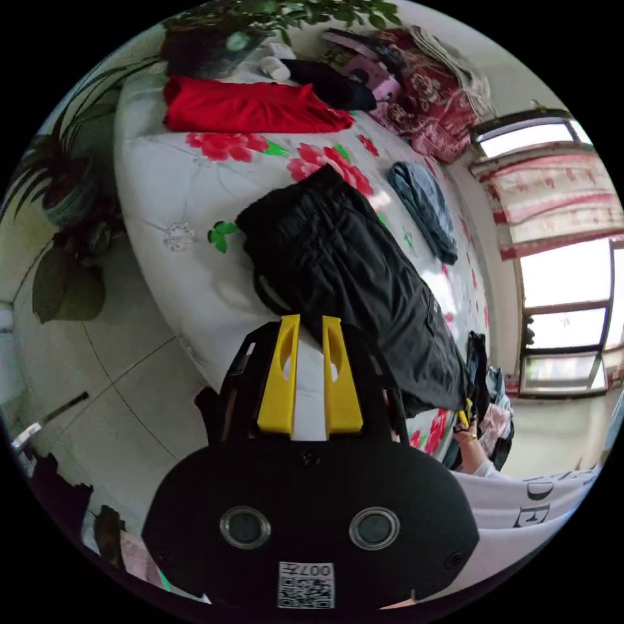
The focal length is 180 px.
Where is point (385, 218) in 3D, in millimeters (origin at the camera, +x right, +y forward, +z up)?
(138, 308, 190)

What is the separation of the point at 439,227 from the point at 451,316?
0.29 metres

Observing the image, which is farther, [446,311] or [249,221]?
[446,311]

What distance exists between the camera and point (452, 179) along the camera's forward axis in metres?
0.95

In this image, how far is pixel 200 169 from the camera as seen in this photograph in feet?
0.45

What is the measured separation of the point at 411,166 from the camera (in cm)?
33.9

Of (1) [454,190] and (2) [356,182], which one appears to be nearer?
(2) [356,182]

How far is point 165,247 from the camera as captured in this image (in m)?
0.12

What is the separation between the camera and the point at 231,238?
0.16 meters

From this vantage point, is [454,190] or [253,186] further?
[454,190]

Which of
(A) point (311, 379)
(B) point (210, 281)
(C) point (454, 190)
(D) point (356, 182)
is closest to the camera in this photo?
(B) point (210, 281)

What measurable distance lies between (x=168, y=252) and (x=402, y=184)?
18.76 inches

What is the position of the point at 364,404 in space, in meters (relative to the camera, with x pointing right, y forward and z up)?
(0.021, 0.068, -0.036)

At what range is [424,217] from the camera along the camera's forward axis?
37.8 centimetres

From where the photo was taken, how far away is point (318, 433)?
0.650 feet

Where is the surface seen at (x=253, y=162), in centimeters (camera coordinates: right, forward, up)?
(-7.6, 17.4, 19.4)

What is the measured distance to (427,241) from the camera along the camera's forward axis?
41.8 centimetres

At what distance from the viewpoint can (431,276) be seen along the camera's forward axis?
41.1 cm

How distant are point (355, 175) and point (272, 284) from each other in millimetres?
276

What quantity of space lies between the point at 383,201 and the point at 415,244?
0.13m

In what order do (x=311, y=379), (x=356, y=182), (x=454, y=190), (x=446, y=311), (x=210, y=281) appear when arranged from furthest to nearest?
(x=454, y=190) → (x=446, y=311) → (x=356, y=182) → (x=311, y=379) → (x=210, y=281)

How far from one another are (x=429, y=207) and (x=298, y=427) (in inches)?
21.02

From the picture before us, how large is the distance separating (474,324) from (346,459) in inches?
43.45
